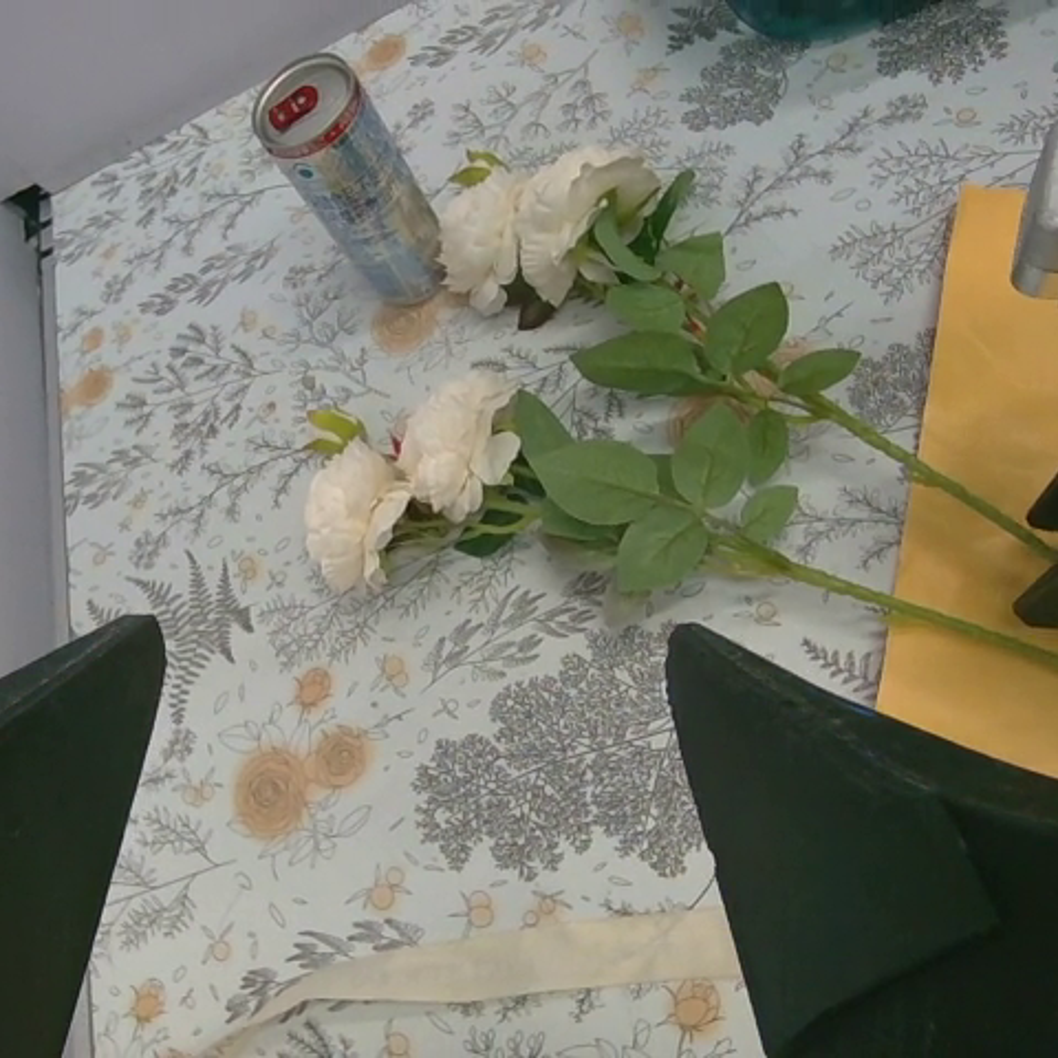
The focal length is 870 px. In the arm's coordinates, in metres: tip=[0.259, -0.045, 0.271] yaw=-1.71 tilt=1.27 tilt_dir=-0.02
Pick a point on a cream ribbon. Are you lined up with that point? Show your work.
Cream ribbon: pixel (635, 948)
Going straight down, the gripper lands at: (619, 779)
Offset right in the image ≈ 0.002 m
Offset up in the image ≈ -0.067 m
Image right, in the arm's axes = (cos(yaw), sin(yaw)) = (cos(-1.71), sin(-1.71)) = (-0.139, -0.990)
Image up, in the arm's axes = (-sin(yaw), cos(yaw)) = (0.990, -0.139)
Move = offset right · image right + offset up · image up = 0.002 · (-0.139, -0.990) + (-0.067) · (0.990, -0.139) = (-0.067, 0.007) m
New position = tip + move = (0.259, -0.045) + (-0.067, 0.007) = (0.192, -0.038) m
Distance to move = √((-0.067)² + 0.007²) = 0.067 m
Lined up (within 0.02 m)? 0.067 ≥ 0.02, so no
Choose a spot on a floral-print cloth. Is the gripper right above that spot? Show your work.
Floral-print cloth: pixel (424, 761)
Going straight down, the gripper lands at: (619, 779)
Offset right in the image ≈ -0.090 m
Offset up in the image ≈ 0.011 m
Image right, in the arm's axes = (cos(yaw), sin(yaw)) = (cos(-1.71), sin(-1.71)) = (-0.139, -0.990)
Image up, in the arm's axes = (-sin(yaw), cos(yaw)) = (0.990, -0.139)
Move = offset right · image right + offset up · image up = -0.090 · (-0.139, -0.990) + 0.011 · (0.990, -0.139) = (0.023, 0.088) m
New position = tip + move = (0.259, -0.045) + (0.023, 0.088) = (0.282, 0.043) m
Distance to move = √(0.023² + 0.088²) = 0.091 m
Lined up (within 0.02 m)? 0.091 ≥ 0.02, so no
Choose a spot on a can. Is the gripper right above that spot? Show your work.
Can: pixel (320, 131)
Going straight down, the gripper lands at: (619, 779)
Offset right in the image ≈ -0.089 m
Offset up in the image ≈ 0.262 m
Image right, in the arm's axes = (cos(yaw), sin(yaw)) = (cos(-1.71), sin(-1.71)) = (-0.139, -0.990)
Image up, in the arm's axes = (-sin(yaw), cos(yaw)) = (0.990, -0.139)
Move = offset right · image right + offset up · image up = -0.089 · (-0.139, -0.990) + 0.262 · (0.990, -0.139) = (0.272, 0.052) m
New position = tip + move = (0.259, -0.045) + (0.272, 0.052) = (0.531, 0.007) m
Distance to move = √(0.272² + 0.052²) = 0.277 m
Lined up (within 0.02 m)? 0.277 ≥ 0.02, so no
